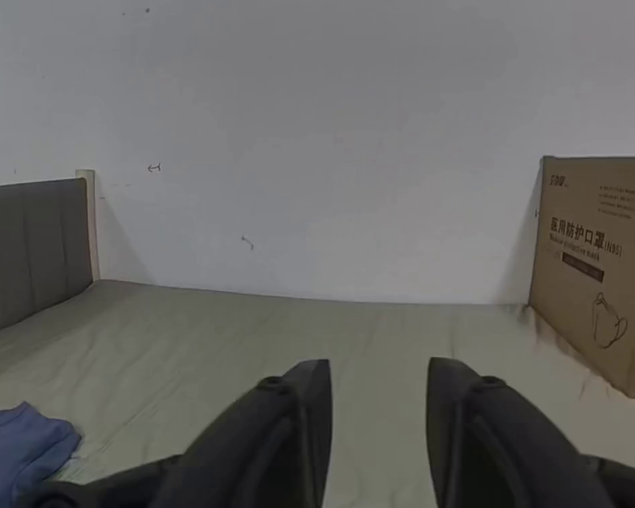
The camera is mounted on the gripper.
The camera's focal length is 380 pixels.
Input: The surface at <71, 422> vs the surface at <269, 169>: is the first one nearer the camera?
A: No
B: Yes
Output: B
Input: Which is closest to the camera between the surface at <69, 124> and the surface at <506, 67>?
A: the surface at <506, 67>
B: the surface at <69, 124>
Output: A
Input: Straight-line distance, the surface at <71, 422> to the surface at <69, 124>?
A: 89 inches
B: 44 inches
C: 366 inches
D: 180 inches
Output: B
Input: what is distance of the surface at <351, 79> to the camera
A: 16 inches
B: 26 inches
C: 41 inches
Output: C
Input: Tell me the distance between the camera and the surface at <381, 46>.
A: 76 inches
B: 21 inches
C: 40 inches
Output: C
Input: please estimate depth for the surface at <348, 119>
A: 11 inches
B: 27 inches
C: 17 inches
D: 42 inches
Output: D
